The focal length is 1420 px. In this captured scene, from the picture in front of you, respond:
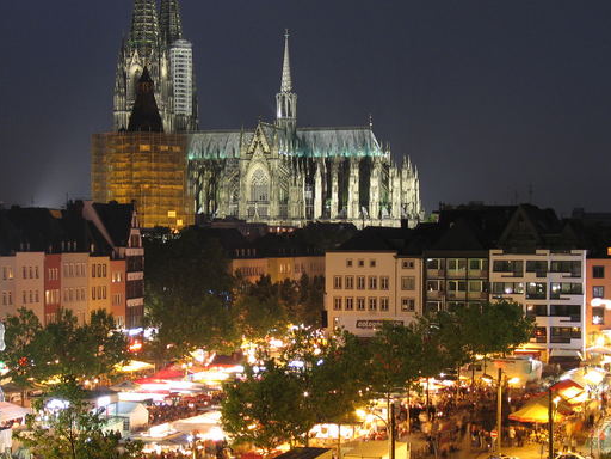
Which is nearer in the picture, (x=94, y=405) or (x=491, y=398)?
(x=94, y=405)

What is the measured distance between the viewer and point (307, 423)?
52625 mm

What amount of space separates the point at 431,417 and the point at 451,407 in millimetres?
6202

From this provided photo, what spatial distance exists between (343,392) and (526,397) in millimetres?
21488

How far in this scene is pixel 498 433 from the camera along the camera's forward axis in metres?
56.2

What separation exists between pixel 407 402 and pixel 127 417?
16350mm

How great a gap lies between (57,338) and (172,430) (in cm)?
1568

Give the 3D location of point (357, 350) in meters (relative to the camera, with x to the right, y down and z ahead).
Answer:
(2.29, 5.36, 62.56)

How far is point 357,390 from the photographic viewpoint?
57.0 m

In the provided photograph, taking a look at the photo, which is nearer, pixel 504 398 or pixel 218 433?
pixel 218 433

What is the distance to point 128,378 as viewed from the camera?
259ft

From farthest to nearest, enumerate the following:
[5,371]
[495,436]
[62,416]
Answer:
[5,371]
[495,436]
[62,416]

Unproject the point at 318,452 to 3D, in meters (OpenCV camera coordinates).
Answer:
(0.41, 7.32, 46.41)

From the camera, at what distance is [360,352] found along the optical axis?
63.2 m

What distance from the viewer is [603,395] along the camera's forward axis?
75.8m

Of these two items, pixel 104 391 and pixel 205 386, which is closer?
pixel 104 391

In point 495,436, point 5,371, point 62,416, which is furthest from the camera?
point 5,371

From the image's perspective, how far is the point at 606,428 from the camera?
6212 centimetres

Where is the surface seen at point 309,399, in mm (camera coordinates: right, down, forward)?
(159, 6444, 53522)

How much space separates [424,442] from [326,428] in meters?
5.24

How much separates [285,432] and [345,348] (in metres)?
11.5

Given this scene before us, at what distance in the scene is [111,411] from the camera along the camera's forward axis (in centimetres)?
5978

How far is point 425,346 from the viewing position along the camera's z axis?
73.8 metres
